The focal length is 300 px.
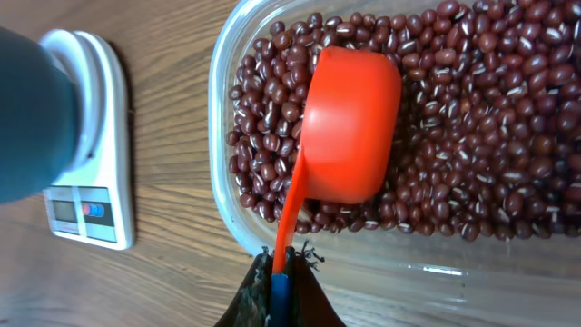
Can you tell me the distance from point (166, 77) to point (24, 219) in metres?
0.38

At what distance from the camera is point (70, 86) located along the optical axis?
10.18 inches

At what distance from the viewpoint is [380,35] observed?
11.7 cm

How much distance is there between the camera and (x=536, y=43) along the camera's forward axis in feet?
0.34

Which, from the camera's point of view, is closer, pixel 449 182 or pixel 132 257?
pixel 449 182

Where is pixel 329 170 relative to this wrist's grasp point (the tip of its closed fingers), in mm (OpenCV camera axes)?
(14, -32, 2)

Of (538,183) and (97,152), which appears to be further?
(97,152)

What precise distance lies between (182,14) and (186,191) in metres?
0.15

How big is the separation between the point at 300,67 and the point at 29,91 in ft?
0.76

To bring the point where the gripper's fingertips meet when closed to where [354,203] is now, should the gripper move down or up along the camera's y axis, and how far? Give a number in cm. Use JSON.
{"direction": "up", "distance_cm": 2.0}

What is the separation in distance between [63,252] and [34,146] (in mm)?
211

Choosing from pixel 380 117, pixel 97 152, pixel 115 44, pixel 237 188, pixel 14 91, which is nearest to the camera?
pixel 380 117

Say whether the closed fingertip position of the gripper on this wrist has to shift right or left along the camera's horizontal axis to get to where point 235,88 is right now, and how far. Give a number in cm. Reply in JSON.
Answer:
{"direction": "left", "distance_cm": 2.3}

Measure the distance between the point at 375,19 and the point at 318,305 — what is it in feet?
0.36

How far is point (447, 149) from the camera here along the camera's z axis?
0.367 feet

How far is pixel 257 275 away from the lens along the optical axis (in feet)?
0.25

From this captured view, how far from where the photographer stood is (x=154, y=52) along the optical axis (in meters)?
0.27

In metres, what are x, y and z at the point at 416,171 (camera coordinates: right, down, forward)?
(0.050, 0.004, 0.116)

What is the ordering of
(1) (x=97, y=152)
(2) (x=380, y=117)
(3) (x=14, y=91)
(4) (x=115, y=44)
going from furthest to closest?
(4) (x=115, y=44) → (1) (x=97, y=152) → (3) (x=14, y=91) → (2) (x=380, y=117)

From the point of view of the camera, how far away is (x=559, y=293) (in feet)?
0.41

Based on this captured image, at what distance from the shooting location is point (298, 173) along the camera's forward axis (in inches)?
3.61

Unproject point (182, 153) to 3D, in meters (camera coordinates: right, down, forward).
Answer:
(-0.090, -0.008, 0.252)

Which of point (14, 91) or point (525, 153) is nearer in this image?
point (525, 153)

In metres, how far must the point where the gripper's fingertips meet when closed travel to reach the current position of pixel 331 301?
0.10

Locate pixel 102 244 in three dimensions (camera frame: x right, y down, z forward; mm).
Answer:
(-189, 84, 296)

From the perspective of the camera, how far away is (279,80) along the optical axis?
4.83 inches

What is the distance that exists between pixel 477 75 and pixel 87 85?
29.4 cm
